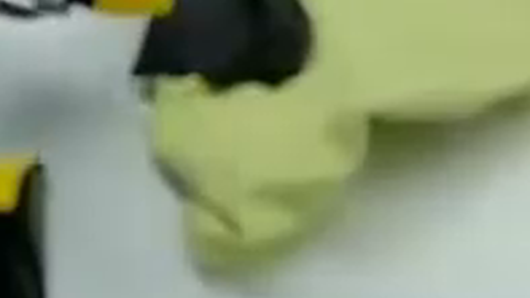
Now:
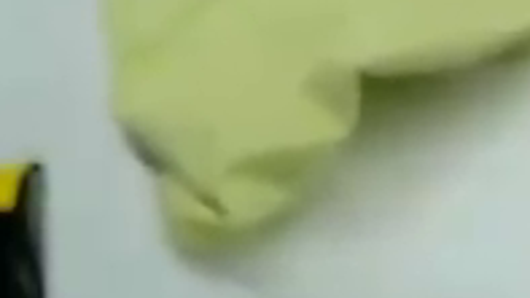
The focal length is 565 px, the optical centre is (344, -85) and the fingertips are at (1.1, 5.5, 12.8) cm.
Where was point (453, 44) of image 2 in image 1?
[457, 95]
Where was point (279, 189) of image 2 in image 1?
[291, 215]
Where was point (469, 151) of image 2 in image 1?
[468, 195]
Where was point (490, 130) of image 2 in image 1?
[489, 176]
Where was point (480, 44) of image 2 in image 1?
[481, 96]
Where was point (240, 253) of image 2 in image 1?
[255, 273]
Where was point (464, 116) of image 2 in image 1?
[463, 163]
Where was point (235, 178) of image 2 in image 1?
[252, 202]
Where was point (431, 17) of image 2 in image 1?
[442, 72]
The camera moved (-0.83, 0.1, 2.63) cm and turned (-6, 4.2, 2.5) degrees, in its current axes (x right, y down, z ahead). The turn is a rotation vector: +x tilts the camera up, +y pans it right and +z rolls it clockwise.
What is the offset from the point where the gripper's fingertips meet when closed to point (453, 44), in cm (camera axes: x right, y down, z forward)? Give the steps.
Same point in image 1: (457, 95)
Lens distortion: too large to triangulate
Estimated depth ≈ 20.2 cm
Right of the camera ≈ 4.0 cm
Down from the camera ≈ 4.8 cm
From the fingertips = (right, down, depth) - fingertips = (4.0, 4.8, 20.2) - (1.1, 5.5, 12.8) = (2.9, -0.7, 7.4) cm
Between the fingers? no
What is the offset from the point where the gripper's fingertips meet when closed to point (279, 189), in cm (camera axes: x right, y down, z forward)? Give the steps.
Same point in image 1: (291, 215)
Lens distortion: too large to triangulate
Estimated depth ≈ 18.3 cm
Right of the camera ≈ -2.3 cm
Down from the camera ≈ 9.8 cm
From the fingertips = (right, down, depth) - fingertips = (-2.3, 9.8, 18.3) - (1.1, 5.5, 12.8) = (-3.4, 4.3, 5.5) cm
Between the fingers? no
